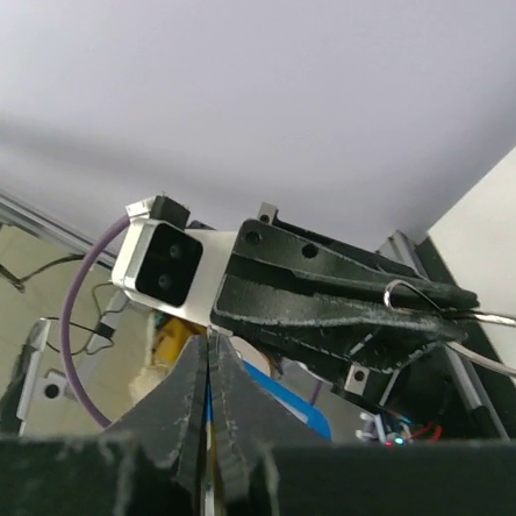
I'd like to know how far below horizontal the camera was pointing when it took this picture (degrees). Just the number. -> 18
